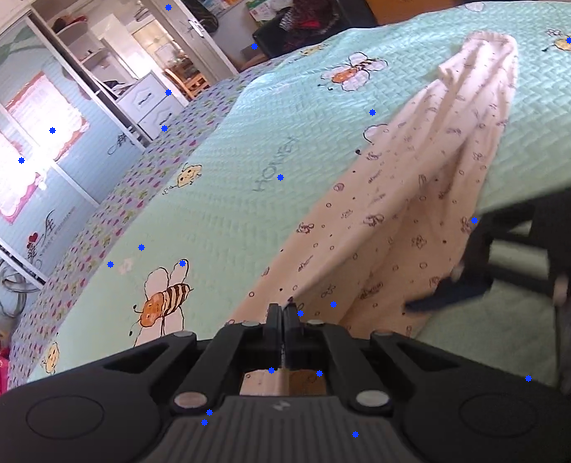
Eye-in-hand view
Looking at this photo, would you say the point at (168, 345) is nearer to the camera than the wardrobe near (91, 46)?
Yes

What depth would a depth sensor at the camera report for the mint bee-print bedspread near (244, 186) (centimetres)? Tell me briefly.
I'd say 48.2 centimeters.

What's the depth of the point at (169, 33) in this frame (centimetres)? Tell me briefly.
Somewhere near 240.1 centimeters.

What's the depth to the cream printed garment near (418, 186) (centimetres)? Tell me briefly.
Roughly 24.5 centimeters.

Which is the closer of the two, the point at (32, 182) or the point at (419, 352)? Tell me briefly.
Closer: the point at (419, 352)

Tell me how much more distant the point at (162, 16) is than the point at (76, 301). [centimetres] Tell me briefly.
Estimated 155.5 centimeters.

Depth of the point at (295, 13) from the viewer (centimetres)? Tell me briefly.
144.5 centimeters, roughly.

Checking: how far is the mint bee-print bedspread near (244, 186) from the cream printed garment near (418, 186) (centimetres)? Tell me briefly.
Just about 29.9 centimeters.

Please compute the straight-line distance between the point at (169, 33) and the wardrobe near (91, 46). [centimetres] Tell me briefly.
Roughly 81.4 centimeters in a straight line.

